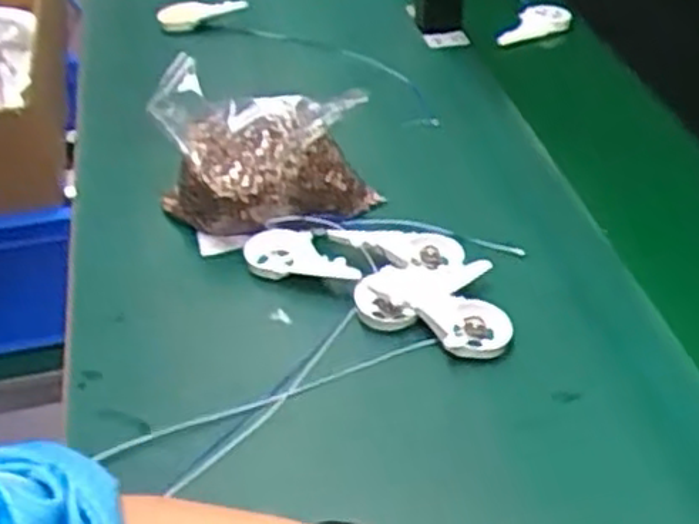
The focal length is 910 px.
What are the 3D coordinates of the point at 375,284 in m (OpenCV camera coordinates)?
(0.018, 0.015, 0.626)

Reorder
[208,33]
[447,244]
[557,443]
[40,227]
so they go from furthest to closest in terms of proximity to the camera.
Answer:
[208,33] > [40,227] > [447,244] > [557,443]

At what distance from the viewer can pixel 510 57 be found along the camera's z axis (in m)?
0.99

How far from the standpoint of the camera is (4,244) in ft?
3.04

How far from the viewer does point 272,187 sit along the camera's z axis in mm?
679

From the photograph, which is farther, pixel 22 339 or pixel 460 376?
pixel 22 339

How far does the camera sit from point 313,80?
3.415 feet

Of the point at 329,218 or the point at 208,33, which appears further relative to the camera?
the point at 208,33

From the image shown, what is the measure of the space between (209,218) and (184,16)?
0.44 meters

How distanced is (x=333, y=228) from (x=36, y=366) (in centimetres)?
47.9

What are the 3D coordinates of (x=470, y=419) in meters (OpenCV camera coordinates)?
(0.077, 0.100, 0.581)

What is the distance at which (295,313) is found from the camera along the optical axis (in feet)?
2.09

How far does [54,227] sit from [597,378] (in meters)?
0.58

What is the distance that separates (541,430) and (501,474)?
0.04 metres

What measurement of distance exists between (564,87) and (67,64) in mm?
618

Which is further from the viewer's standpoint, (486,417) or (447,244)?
(447,244)

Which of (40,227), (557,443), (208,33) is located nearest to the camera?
(557,443)

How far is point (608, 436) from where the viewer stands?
559mm

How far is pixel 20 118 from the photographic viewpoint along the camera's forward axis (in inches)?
33.86

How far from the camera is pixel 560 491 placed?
571 mm

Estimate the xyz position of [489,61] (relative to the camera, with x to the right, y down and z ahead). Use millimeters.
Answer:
(152, -218, 999)

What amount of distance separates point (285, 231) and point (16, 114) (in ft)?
1.12

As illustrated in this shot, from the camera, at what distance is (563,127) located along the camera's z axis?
3.684 ft
